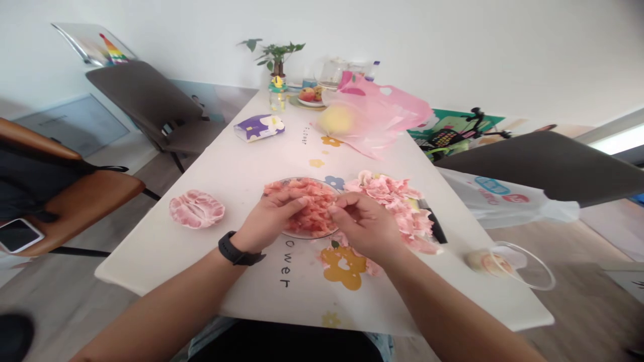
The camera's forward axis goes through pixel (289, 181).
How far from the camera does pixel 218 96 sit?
3.971ft

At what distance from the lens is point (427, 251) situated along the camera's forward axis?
30.3 cm

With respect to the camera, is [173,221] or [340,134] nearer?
[173,221]

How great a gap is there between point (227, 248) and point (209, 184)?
0.271 m

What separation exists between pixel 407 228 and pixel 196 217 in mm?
429

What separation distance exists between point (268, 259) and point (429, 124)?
1732mm

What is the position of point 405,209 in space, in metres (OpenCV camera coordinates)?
(0.269, 0.085, 0.362)

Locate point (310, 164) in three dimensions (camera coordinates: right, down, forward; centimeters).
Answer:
(6.8, -7.5, 51.6)

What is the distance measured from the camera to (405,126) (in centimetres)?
46.0

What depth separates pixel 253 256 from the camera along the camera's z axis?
23.1cm

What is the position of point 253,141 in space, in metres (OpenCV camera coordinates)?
(-0.134, -0.194, 0.576)

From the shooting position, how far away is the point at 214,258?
0.215 metres

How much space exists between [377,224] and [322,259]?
0.598 feet

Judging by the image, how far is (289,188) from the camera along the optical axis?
14.73 inches

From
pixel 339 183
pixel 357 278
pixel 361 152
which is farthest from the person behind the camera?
pixel 361 152

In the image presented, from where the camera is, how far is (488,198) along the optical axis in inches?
22.74

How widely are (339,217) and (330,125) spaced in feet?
1.666

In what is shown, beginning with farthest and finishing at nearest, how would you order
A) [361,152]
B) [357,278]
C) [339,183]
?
[361,152] > [339,183] > [357,278]

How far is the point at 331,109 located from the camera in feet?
1.861

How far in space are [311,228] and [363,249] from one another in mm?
130

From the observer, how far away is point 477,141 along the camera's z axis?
137.4 centimetres
